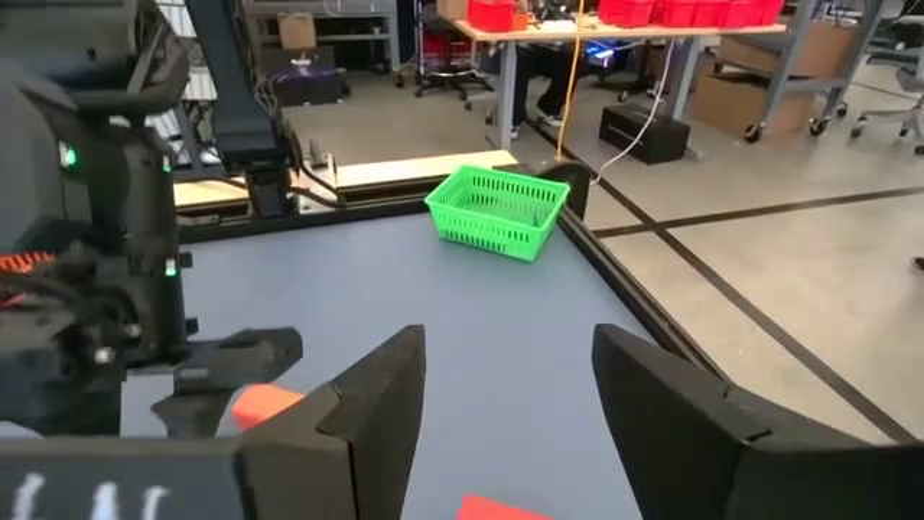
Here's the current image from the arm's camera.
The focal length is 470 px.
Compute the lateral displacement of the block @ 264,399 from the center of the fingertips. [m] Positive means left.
+0.16
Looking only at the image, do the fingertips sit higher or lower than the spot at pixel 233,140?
lower
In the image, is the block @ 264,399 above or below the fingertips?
below
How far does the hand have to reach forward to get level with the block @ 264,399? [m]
0.19
